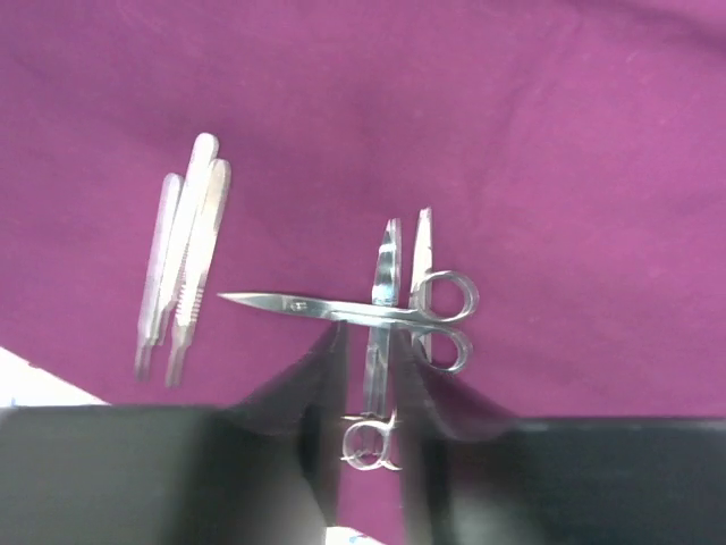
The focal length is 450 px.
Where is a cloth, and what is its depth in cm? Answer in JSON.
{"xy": [556, 125], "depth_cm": 19.8}
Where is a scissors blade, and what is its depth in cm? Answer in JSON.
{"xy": [422, 246], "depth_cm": 21.7}
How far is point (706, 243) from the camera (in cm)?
19.5
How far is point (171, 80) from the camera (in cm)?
23.0
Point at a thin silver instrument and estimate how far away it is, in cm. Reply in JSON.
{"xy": [218, 176], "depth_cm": 23.3}
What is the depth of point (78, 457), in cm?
3.2
